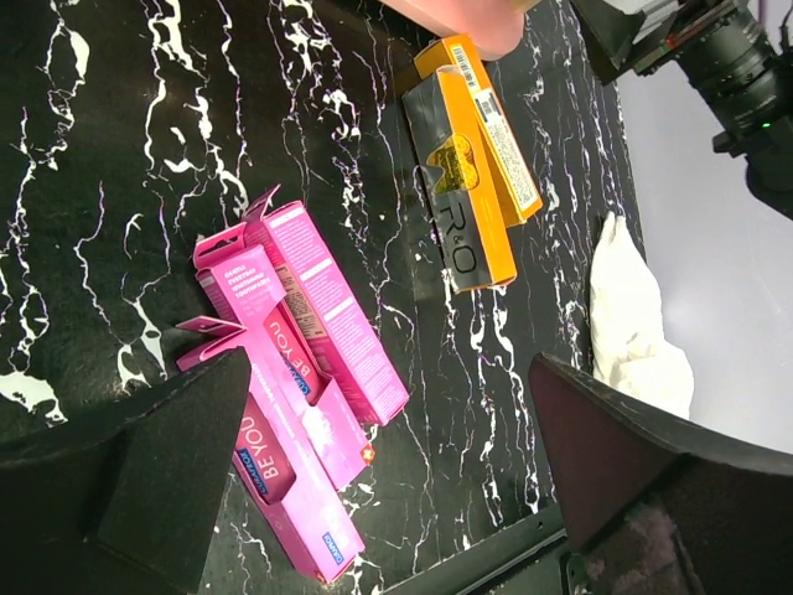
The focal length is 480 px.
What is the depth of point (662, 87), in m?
0.788
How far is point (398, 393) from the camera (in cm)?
34.3
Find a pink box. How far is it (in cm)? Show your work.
Location: (345, 346)
Edge pixels: (260, 200), (389, 419)
Size in pixels = √((389 − 260)² + (419 − 200)²) = 254 px
Physical size ≈ 16.9 cm
Depth = focal length × physical size / size in pixels = 480 × 16.9 / 254 = 31.9 cm
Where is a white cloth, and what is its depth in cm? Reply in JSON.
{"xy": [637, 362], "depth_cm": 58.9}
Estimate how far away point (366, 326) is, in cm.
33.2
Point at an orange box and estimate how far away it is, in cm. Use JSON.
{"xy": [516, 189], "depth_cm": 47.3}
